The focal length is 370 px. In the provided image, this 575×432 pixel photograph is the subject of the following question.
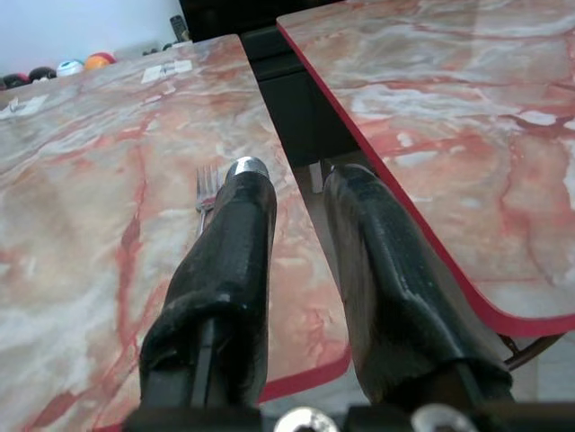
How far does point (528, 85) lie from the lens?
367 mm

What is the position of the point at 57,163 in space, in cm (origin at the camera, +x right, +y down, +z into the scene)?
(-29.2, -6.1, 45.7)

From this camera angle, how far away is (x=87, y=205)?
1.175 ft

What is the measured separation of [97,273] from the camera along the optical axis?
276 mm

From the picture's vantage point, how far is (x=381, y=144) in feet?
1.086

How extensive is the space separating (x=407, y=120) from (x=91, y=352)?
12.97 inches

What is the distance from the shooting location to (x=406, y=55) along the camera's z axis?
500 millimetres

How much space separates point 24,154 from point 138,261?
1.191 ft

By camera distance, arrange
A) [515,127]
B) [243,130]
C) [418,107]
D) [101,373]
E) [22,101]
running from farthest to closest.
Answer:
1. [22,101]
2. [243,130]
3. [418,107]
4. [515,127]
5. [101,373]

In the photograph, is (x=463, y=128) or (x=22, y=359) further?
(x=463, y=128)

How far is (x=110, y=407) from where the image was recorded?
19.1 cm

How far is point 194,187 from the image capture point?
348 millimetres

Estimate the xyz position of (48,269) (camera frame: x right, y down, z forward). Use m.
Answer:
(-0.194, 0.048, 0.290)

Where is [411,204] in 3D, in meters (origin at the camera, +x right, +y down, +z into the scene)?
(0.093, -0.004, 0.264)

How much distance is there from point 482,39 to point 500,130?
263mm

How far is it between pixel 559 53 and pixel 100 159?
562 millimetres

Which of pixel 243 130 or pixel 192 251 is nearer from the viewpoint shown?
pixel 192 251

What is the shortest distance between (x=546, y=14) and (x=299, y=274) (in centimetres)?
57.8

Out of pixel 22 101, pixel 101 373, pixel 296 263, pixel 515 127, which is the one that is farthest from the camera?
pixel 22 101

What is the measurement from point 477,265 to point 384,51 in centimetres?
41.7

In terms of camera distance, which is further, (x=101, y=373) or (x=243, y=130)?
(x=243, y=130)

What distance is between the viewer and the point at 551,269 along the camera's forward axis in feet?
0.654

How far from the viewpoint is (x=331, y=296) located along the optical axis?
8.83 inches
